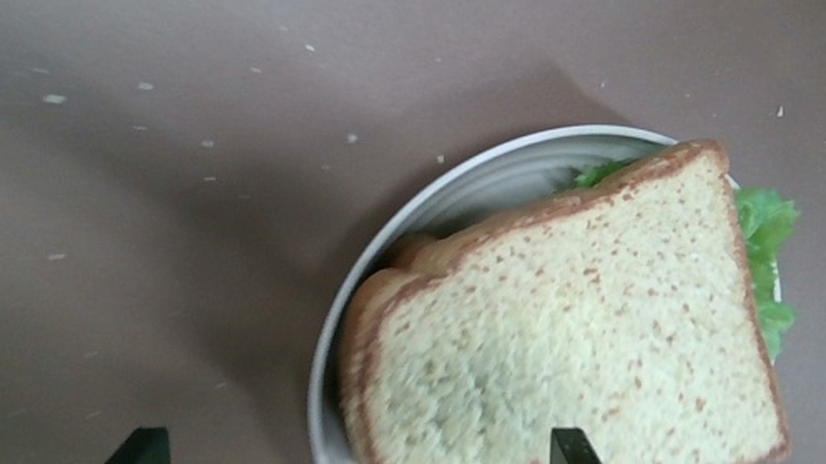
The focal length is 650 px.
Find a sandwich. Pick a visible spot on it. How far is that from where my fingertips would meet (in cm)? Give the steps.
Where the fingertips would meet: pixel (362, 440), depth ≈ 16.4 cm
Sandwich: pixel (570, 373), depth ≈ 20.4 cm
Ahead = object depth - fingertip depth = 20.4 - 16.4 = 4.0 cm
Right of the fingertips ≈ 6.4 cm
Down from the fingertips ≈ -0.6 cm
Total distance = sqrt(ahead^2 + right^2 + down^2) = sqrt(4.0^2 + 6.4^2 + (-0.6)^2) = 7.6 cm
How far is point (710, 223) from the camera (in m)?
0.210
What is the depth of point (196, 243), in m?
0.223
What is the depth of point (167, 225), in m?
0.219
